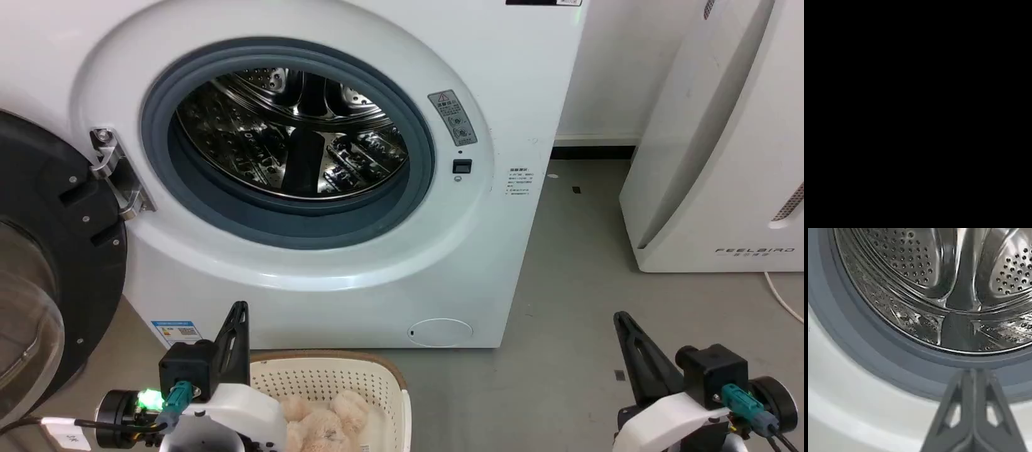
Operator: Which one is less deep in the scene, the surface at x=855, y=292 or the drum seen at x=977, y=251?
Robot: The surface at x=855, y=292
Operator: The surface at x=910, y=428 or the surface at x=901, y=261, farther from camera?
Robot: The surface at x=901, y=261
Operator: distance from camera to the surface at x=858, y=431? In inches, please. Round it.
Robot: 17 inches
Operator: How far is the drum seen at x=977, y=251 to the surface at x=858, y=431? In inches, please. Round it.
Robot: 15 inches
